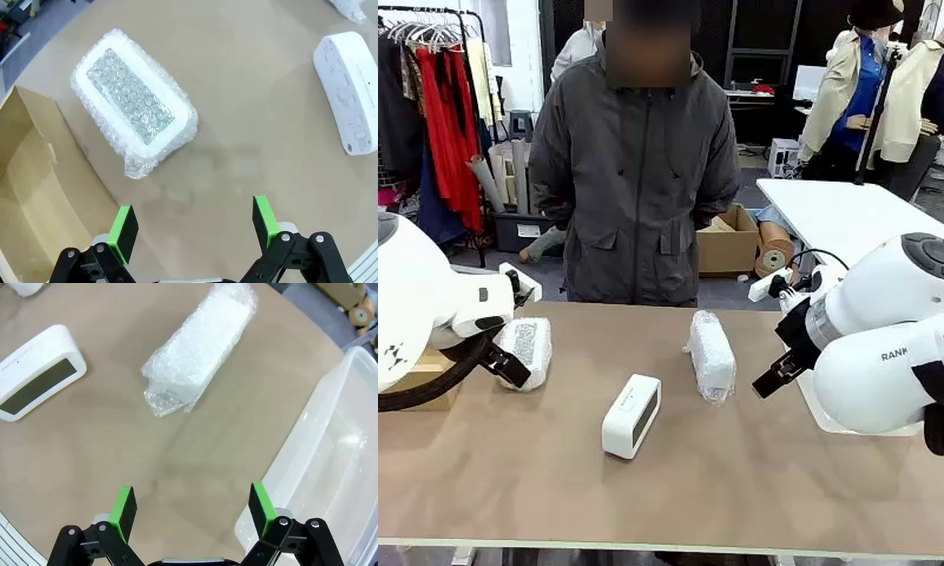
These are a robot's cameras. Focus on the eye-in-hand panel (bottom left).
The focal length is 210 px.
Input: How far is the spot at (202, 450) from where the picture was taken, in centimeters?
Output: Close to 26.8 centimeters.
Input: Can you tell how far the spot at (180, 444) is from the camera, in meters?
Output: Somewhere near 0.265 meters.
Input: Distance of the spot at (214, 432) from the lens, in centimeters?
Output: It's about 27.4 centimeters away.
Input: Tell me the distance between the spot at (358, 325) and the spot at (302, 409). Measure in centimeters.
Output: The distance is about 205.3 centimeters.
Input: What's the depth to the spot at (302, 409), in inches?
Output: 11.8 inches.
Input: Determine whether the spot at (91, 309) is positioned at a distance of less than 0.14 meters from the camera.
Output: no
